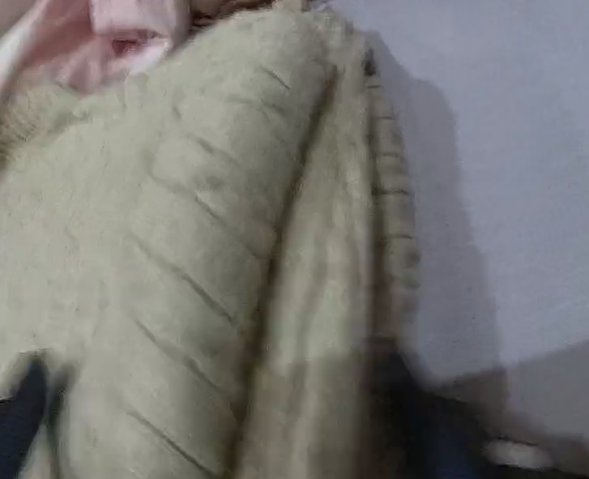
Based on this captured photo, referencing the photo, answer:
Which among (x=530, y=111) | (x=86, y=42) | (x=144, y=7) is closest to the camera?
(x=530, y=111)

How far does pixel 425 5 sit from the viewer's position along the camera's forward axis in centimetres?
15.7

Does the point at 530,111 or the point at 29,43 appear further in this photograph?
the point at 29,43

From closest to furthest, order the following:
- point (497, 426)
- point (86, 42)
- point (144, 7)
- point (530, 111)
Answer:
1. point (497, 426)
2. point (530, 111)
3. point (144, 7)
4. point (86, 42)

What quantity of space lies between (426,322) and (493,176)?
0.140ft

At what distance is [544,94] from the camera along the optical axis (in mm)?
124

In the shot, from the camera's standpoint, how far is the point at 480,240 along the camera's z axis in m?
0.123

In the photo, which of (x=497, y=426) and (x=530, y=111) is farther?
(x=530, y=111)

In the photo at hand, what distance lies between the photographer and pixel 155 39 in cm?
20.3

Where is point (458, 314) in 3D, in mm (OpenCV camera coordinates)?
(41, 19, 120)

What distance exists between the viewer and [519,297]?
112 mm

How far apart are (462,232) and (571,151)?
0.123ft

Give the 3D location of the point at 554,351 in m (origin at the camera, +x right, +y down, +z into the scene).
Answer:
(0.062, 0.026, 0.103)

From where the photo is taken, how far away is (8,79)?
0.214 m

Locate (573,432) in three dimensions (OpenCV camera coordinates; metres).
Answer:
(0.065, 0.043, 0.095)

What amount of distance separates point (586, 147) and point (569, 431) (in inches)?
2.75

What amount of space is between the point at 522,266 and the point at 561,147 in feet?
0.111

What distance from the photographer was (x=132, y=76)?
20.4 centimetres

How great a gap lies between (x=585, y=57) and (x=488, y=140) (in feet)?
0.134

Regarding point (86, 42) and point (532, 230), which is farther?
point (86, 42)

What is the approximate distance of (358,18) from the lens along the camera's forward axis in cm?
17.3

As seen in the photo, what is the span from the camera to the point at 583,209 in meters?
0.110
